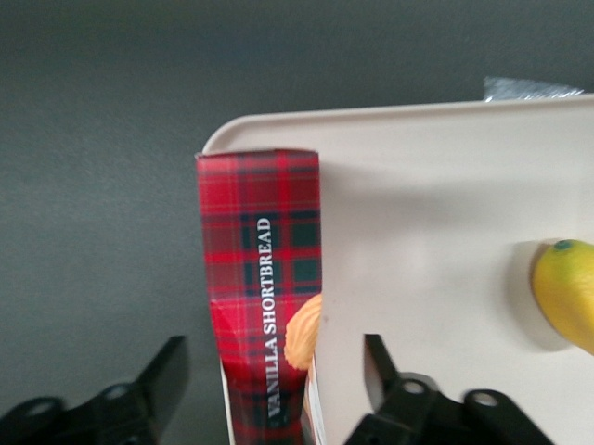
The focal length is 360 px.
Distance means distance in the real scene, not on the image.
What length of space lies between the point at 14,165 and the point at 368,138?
0.684 ft

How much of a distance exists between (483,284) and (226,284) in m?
0.195

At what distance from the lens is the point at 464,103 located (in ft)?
0.727

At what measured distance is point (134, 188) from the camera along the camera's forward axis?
21.4 cm

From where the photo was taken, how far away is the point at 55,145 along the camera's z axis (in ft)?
0.679

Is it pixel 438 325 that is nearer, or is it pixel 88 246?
pixel 88 246

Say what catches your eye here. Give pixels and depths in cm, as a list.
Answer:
- red cookie box (264, 305): 11.6 cm

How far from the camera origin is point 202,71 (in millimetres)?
210

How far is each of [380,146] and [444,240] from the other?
0.244 ft

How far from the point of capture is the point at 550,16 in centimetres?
22.5

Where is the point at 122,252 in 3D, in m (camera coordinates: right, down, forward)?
(-0.108, 0.015, 0.217)

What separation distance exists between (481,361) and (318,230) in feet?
0.652

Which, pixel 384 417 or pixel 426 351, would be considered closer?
pixel 384 417

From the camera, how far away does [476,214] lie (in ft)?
0.770

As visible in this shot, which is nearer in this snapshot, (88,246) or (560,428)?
(88,246)

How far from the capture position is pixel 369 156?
0.224 meters

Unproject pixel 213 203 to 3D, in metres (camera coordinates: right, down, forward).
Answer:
(-0.027, -0.007, 0.113)

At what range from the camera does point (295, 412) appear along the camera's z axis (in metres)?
0.124
